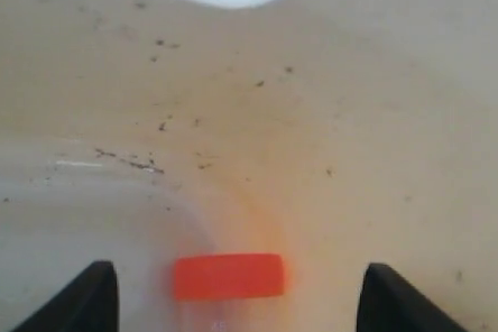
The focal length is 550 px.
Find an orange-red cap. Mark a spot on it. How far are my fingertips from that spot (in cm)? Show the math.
Where the fingertips would meet: at (244, 300), depth ≈ 12.0 cm
Orange-red cap: at (214, 279), depth ≈ 16.4 cm
Ahead = object depth - fingertip depth = 16.4 - 12.0 = 4.4 cm
Right of the fingertips ≈ -0.9 cm
Down from the fingertips ≈ 0.6 cm
Total distance = √(ahead² + right² + down²) = √(4.4² + (-0.9)² + 0.6²) = 4.5 cm
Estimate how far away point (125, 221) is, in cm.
16.9
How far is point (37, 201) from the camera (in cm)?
16.1
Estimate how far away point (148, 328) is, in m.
0.163
